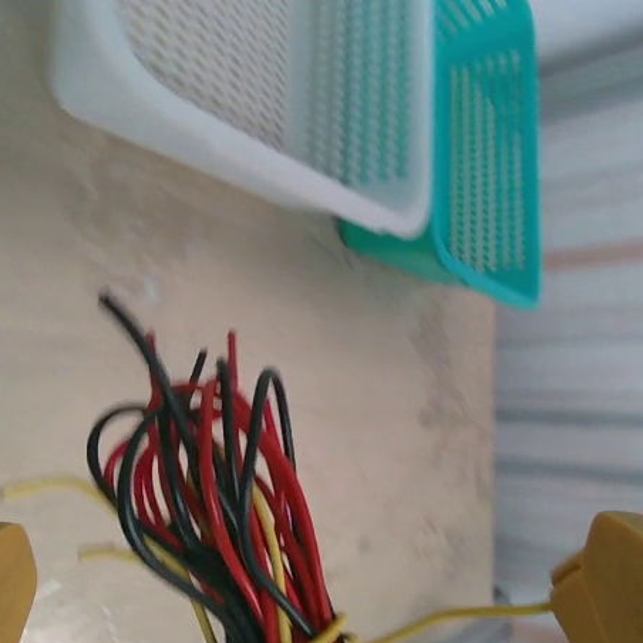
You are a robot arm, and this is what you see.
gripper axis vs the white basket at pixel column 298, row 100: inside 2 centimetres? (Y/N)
N
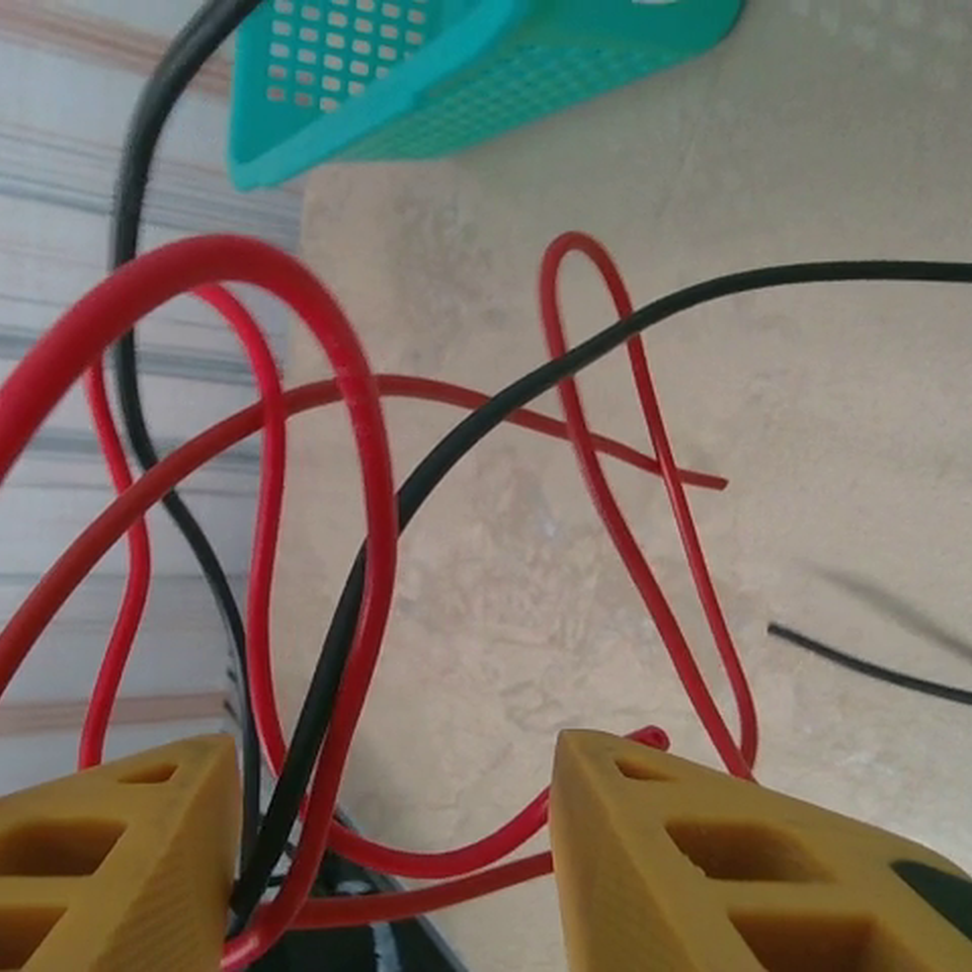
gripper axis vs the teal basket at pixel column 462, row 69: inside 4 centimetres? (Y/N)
N
